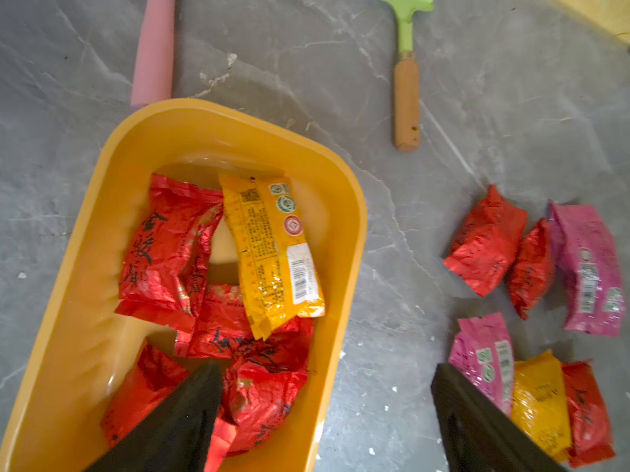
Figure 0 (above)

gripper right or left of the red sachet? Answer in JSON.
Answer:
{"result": "left"}
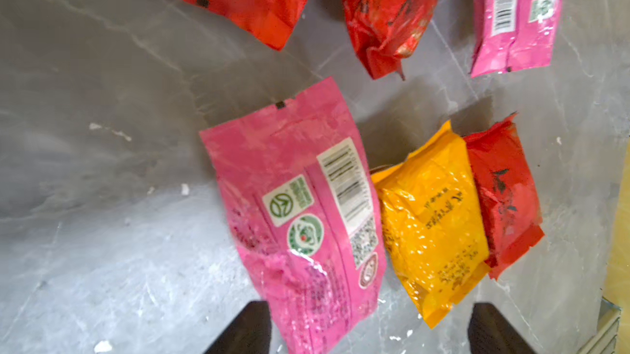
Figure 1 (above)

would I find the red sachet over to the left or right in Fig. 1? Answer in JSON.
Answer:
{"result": "right"}
